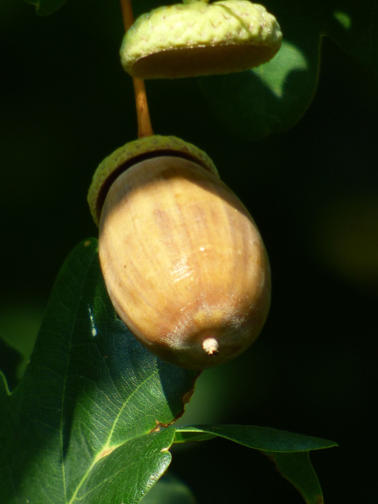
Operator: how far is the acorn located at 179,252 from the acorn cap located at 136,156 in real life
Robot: 17mm
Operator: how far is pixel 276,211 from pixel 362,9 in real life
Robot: 28mm
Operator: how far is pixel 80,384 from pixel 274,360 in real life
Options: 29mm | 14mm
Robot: 29mm
